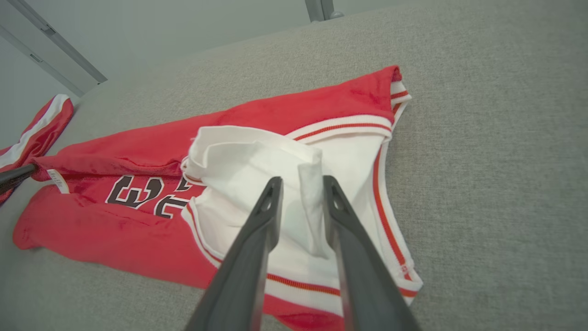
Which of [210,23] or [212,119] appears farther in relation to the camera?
[210,23]

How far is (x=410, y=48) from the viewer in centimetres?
21.7

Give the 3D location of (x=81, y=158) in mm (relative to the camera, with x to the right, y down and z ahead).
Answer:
(-243, -6, 250)

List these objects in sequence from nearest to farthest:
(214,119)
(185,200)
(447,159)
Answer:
(447,159)
(185,200)
(214,119)

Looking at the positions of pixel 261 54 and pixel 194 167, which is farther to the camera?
pixel 261 54

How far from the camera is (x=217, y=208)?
149mm

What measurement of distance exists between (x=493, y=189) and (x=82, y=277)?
1.110 ft

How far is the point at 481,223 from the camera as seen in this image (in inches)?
4.84

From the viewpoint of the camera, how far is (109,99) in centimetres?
42.0

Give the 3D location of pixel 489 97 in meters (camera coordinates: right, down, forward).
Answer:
(0.141, -0.048, 0.161)

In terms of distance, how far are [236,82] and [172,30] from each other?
2.052 feet

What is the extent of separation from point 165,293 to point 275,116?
0.514 feet

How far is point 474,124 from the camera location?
15.3 cm

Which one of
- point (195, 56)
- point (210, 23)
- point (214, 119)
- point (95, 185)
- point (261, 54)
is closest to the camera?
point (214, 119)

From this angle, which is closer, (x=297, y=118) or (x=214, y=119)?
(x=297, y=118)

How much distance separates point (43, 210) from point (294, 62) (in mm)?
334

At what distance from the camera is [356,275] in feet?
0.20

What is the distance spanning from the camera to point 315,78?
233mm

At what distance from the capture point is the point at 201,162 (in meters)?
0.14

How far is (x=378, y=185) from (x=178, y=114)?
0.853ft

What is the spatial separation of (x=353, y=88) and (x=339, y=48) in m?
0.12

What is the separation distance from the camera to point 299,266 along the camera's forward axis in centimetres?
12.3

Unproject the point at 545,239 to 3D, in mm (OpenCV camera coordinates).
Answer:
(128, 38, 110)
